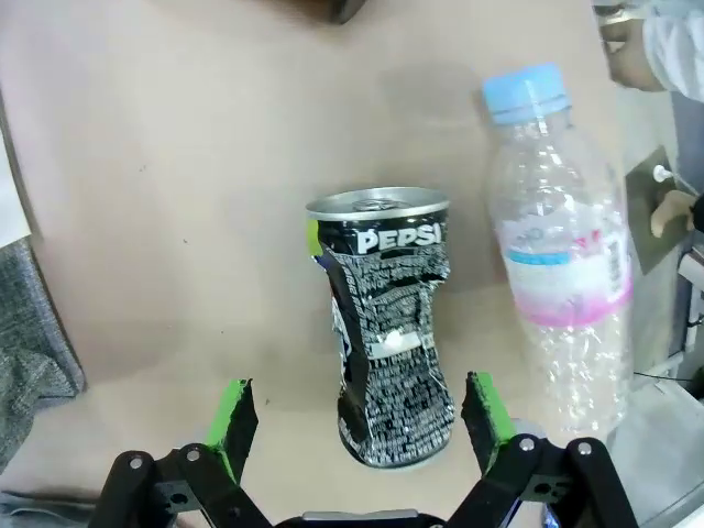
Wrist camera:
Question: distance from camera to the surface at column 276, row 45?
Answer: 141 mm

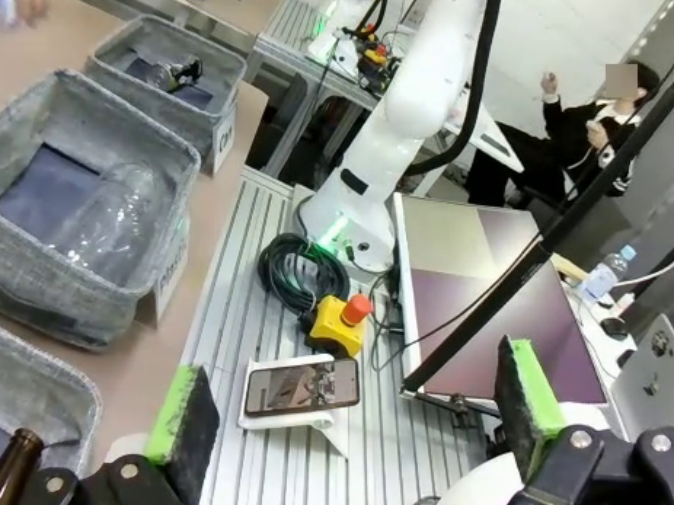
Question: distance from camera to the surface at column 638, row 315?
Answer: 2457 mm

